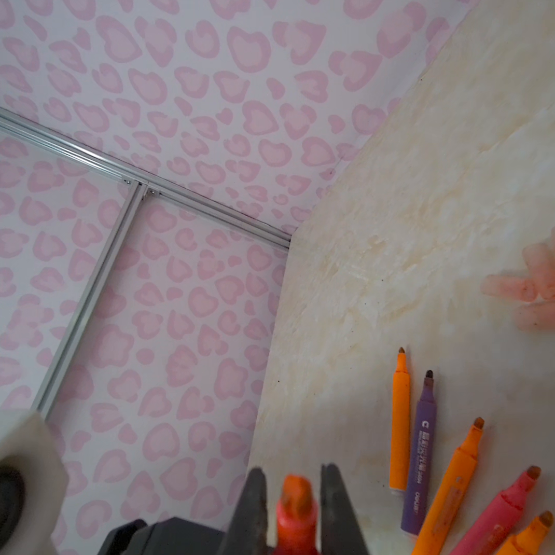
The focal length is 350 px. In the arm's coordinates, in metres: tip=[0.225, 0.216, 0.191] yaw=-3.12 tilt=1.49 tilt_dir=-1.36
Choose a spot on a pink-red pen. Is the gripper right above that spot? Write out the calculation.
Pink-red pen: pixel (293, 553)
Spot straight below the gripper: (285, 489)
Gap right in the image ≈ 0.005 m
Gap up in the image ≈ -0.015 m
Image right, in the arm's axes = (cos(yaw), sin(yaw)) = (cos(-3.12), sin(-3.12)) = (-1.000, -0.022)
Image up, in the arm's axes = (-sin(yaw), cos(yaw)) = (0.022, -1.000)
Move = gap right * image right + gap up * image up = 0.005 * (-1.000, -0.022) + (-0.015) * (0.022, -1.000) = (-0.005, 0.015) m
New position = tip + move = (0.225, 0.216) + (-0.005, 0.015) = (0.220, 0.231) m
Length of the move = sqrt((-0.005)^2 + 0.015^2) = 0.016 m
Lined up (within 0.02 m)? 0.016 < 0.02, so yes
